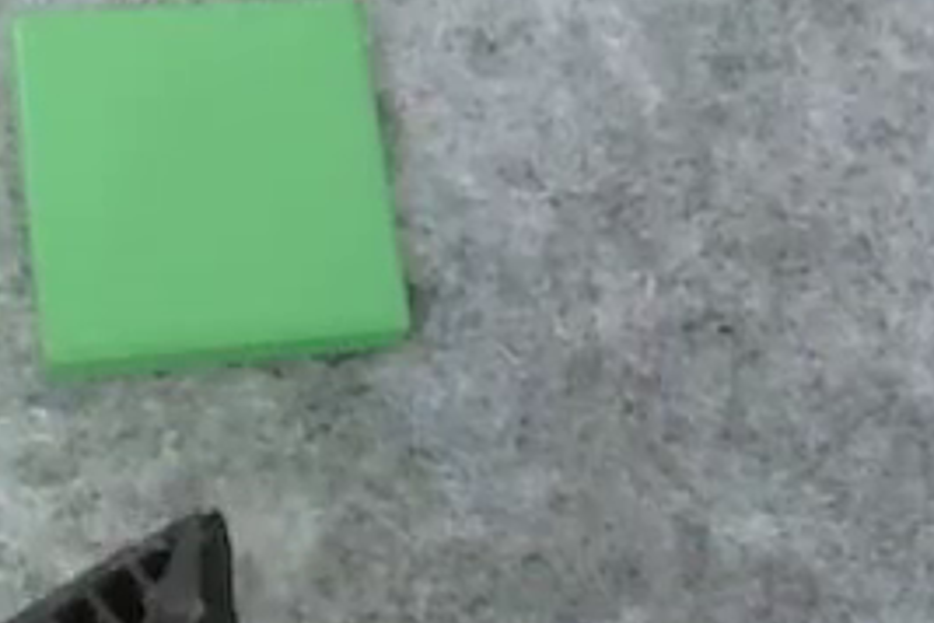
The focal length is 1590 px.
Q: is the green square at [208, 180] thinner than 8 centimeters across
A: yes
Q: How far into the scene is the green square at [208, 180], counting from the camera? Give it in cm. Leave out the unit.
A: 15.6
